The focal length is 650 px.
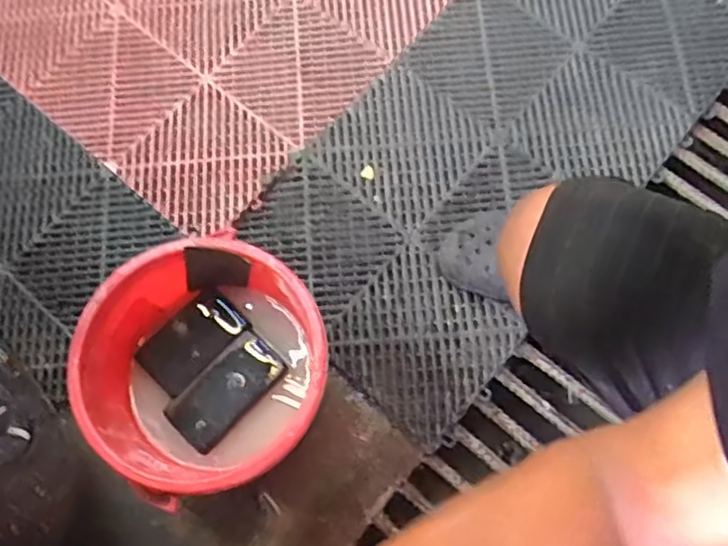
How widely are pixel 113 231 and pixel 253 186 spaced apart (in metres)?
0.21

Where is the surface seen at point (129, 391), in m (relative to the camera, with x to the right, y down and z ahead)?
(-0.252, 0.128, 0.699)

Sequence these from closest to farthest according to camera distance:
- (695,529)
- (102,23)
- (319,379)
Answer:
(695,529), (319,379), (102,23)

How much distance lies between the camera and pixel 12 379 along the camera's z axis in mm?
772

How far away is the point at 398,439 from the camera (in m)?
0.83

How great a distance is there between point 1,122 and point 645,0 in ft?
3.38

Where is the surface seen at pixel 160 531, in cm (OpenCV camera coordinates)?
(-24.3, 30.9, 77.7)

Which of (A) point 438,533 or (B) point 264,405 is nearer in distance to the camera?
(A) point 438,533

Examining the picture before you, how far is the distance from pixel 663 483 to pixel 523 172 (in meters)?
0.69

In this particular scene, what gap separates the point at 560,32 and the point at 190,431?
2.641 feet

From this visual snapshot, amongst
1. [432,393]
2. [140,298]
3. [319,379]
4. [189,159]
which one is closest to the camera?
[319,379]

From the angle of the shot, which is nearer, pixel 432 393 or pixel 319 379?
pixel 319 379

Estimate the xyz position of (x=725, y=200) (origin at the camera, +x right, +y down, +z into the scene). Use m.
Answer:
(0.534, -0.106, 0.959)

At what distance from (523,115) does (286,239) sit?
0.40 m

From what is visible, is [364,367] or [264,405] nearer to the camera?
[264,405]

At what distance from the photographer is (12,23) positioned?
3.506ft

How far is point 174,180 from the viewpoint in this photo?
3.109ft

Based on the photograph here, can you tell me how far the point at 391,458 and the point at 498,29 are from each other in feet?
2.19

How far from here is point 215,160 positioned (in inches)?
37.57

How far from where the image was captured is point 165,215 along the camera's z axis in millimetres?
929

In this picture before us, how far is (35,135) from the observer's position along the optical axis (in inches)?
39.07

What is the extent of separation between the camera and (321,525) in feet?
2.67

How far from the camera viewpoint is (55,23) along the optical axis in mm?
1066
